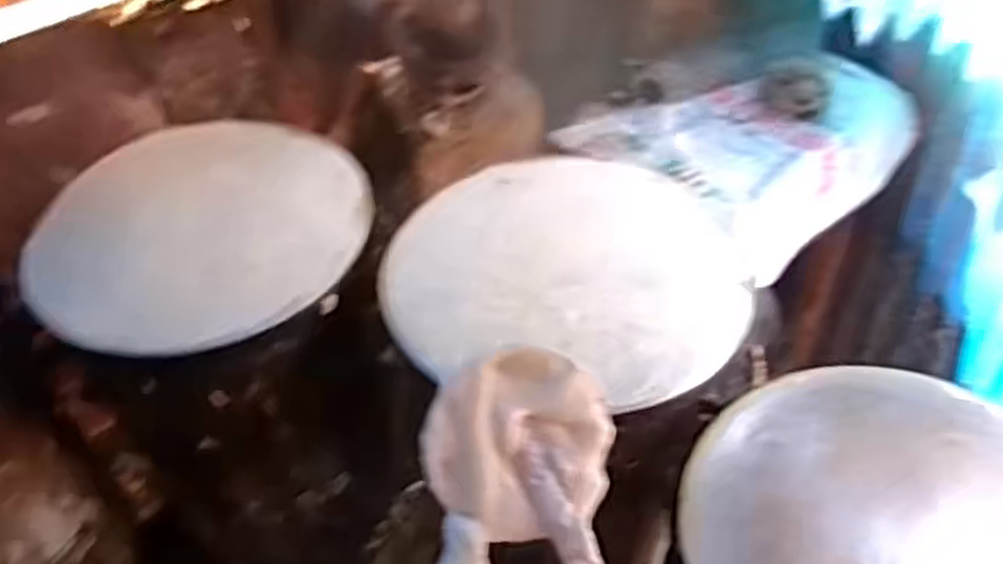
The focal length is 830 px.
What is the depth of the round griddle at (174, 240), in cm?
90.5
